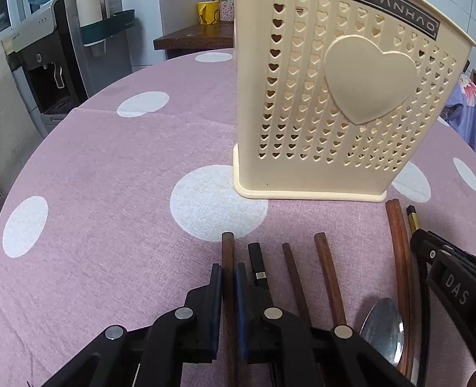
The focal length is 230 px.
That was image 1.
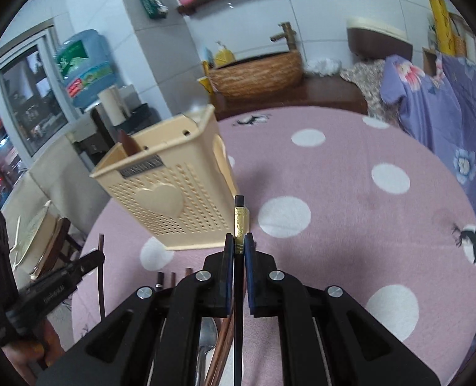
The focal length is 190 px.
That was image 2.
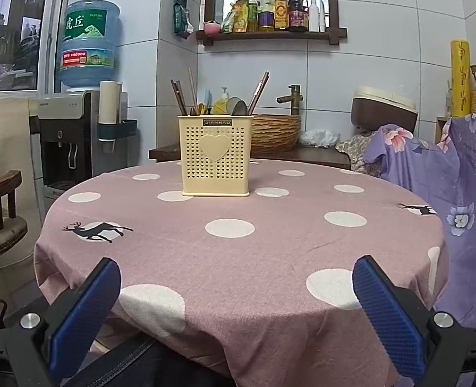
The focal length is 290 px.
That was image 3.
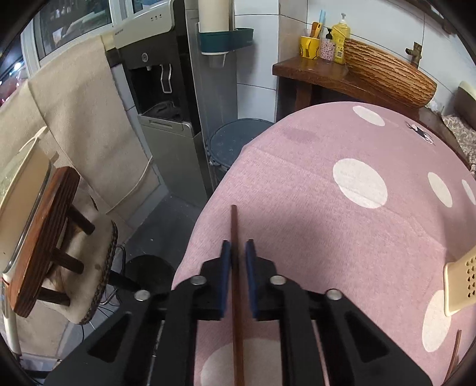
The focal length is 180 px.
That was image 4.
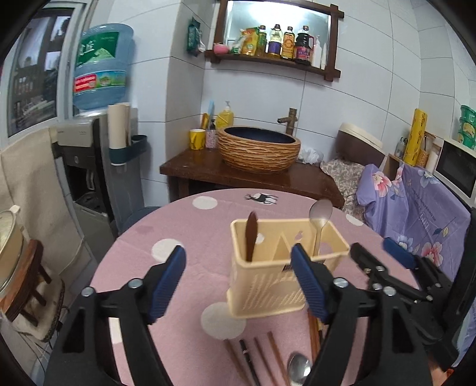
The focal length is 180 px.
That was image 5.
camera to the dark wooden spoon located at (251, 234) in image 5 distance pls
8.4 inches.

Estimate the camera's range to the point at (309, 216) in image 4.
5.5 inches.

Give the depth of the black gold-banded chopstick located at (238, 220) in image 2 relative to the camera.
5.2 inches, roughly.

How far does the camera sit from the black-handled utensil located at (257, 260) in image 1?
It's roughly 5.0 inches from the lens.

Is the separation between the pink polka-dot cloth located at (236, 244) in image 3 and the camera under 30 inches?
yep

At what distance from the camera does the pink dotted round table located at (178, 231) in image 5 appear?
15.8 inches from the camera.

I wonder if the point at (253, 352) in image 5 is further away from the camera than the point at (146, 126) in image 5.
nope

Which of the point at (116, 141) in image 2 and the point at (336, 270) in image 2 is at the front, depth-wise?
The point at (336, 270) in image 2, it seems.

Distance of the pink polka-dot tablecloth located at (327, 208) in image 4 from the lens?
About 5.7 inches.

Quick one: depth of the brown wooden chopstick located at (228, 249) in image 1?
Maybe 5.2 inches.

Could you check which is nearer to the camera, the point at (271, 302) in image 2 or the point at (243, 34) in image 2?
The closer one is the point at (271, 302) in image 2.

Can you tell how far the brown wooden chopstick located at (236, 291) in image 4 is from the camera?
Close to 4.2 inches.

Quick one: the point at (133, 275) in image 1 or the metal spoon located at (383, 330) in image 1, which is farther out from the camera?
The point at (133, 275) in image 1 is farther.

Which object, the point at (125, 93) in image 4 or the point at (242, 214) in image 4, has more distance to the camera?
It would be the point at (125, 93) in image 4.

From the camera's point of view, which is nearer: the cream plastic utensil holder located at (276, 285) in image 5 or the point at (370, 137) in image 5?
The cream plastic utensil holder located at (276, 285) in image 5 is closest.

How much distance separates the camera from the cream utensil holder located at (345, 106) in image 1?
Somewhere near 3.9 inches.

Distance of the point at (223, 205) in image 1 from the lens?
6.1 inches from the camera.

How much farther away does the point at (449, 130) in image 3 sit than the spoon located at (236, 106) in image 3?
The point at (449, 130) in image 3 sits 16.2 inches further back.

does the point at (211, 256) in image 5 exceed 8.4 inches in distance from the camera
yep

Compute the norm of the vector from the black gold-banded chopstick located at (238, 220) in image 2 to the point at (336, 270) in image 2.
About 5.0 inches apart.

